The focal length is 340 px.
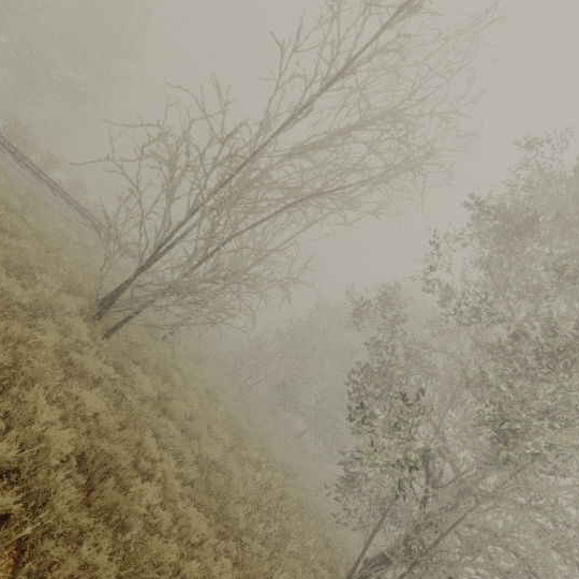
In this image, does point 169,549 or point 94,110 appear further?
point 94,110

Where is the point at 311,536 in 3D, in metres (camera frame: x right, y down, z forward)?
(0.72, 8.04, 10.67)

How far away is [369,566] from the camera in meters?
8.93

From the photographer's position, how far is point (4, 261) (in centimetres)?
773

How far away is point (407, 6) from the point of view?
7669mm

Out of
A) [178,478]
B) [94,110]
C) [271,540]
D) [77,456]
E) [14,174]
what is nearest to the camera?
[77,456]

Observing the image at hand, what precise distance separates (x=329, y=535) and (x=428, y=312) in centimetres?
1746

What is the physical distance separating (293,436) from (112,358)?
21.1 metres

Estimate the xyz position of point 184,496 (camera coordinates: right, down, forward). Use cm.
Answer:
(-212, 423, 682)

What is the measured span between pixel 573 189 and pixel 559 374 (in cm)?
750

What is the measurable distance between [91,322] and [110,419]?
440 cm

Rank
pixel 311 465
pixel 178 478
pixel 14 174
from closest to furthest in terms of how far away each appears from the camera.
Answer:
1. pixel 178 478
2. pixel 14 174
3. pixel 311 465

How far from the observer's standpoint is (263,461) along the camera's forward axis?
1263 cm

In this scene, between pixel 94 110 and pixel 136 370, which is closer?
pixel 136 370

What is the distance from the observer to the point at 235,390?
2049 centimetres

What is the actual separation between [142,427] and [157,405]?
156 cm

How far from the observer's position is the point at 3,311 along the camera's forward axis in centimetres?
682

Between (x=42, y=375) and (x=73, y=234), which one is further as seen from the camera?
(x=73, y=234)

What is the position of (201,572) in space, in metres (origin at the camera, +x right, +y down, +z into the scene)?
(-1.35, 4.35, 5.08)

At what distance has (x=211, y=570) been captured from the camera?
17.8ft

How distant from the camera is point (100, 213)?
25.5m

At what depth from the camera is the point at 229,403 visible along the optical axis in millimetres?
16094

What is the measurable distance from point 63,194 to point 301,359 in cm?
1783
